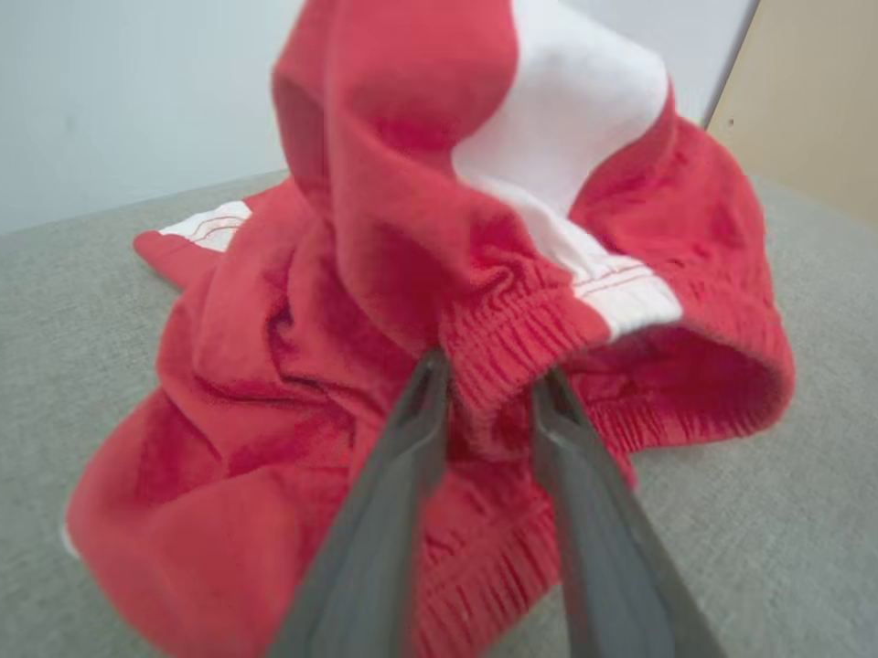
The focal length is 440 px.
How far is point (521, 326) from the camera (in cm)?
9.5
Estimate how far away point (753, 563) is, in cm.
12.7
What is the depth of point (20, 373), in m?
0.128
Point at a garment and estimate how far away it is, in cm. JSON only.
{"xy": [508, 222], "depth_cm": 9.8}
